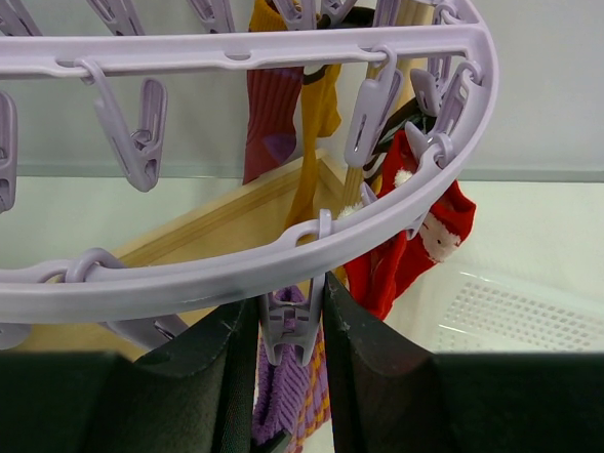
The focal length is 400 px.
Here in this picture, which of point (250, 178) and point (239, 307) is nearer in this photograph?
point (239, 307)

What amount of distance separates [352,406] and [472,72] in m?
0.178

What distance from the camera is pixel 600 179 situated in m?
0.667

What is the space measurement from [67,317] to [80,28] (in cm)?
47.9

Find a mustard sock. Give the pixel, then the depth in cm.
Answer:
(320, 107), 39.8 cm

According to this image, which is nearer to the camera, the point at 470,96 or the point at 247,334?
the point at 247,334

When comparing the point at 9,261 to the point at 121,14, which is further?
the point at 9,261

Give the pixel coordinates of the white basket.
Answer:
[522, 312]

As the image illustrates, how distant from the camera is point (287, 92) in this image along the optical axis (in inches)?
17.27

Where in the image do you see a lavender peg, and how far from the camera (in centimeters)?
(290, 322), 13.7 centimeters

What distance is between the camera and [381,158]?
0.264 meters

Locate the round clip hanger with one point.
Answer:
(225, 276)

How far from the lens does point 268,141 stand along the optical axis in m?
0.499

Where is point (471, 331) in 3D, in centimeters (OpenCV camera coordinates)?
(21.7, 13.5, 51.7)

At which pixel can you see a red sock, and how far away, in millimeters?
(425, 240), 253 millimeters

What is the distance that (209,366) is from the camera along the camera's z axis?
0.221ft

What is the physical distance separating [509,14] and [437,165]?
0.407 meters

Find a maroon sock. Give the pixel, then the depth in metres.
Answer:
(273, 112), 0.462 metres

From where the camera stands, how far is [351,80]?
52.1 cm

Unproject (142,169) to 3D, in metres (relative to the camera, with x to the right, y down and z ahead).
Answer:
(-0.079, -0.028, 0.195)

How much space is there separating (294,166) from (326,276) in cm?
46.9

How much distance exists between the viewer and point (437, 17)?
0.231m

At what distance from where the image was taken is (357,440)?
0.214 ft
